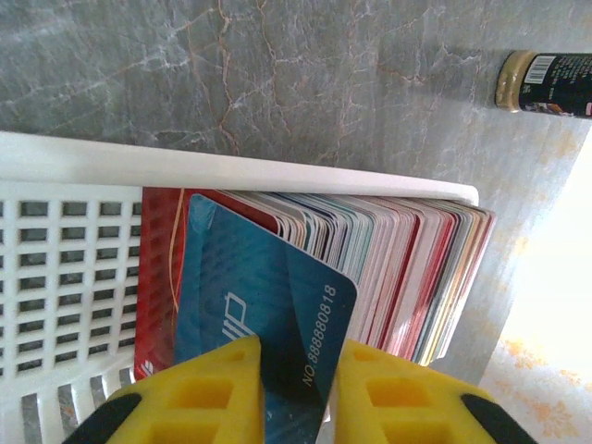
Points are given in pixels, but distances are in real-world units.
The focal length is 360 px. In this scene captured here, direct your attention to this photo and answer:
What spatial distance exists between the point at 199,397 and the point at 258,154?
90 mm

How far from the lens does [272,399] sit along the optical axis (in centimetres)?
8.7

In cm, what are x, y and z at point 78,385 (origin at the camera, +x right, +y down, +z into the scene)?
(-7.5, 5.6, 12.2)

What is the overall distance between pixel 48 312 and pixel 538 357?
1.946 ft

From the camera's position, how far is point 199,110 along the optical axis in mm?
118

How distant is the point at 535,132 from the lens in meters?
0.318

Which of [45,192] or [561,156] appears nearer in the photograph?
[45,192]

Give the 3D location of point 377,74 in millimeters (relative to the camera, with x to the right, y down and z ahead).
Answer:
(36, -66, 165)

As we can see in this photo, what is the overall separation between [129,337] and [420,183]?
0.123 meters

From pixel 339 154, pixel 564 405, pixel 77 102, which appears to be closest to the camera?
pixel 77 102

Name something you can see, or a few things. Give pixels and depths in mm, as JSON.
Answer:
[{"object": "cards", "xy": [416, 259], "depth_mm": 132}]

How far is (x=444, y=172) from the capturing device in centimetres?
23.8

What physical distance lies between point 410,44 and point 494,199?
19.5 centimetres

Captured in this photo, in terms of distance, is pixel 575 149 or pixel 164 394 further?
pixel 575 149

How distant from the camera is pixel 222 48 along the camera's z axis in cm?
11.6

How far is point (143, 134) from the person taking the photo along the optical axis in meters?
0.110

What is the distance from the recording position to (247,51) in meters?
0.121

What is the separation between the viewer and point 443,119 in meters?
0.214
